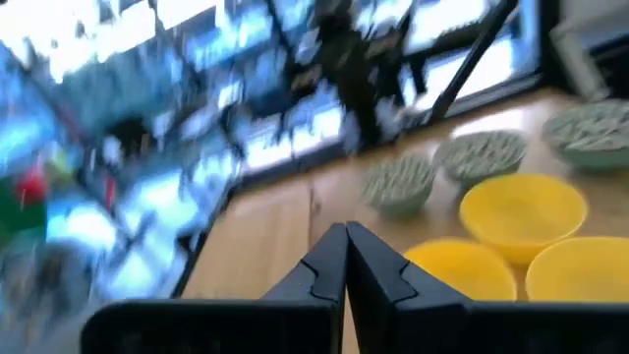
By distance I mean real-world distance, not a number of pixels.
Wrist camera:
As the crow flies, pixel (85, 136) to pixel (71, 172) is 141.0 centimetres.
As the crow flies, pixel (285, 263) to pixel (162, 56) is 307.3 centimetres.
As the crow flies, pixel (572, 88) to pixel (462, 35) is 42.3 centimetres.
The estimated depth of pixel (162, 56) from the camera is 293.0 centimetres.
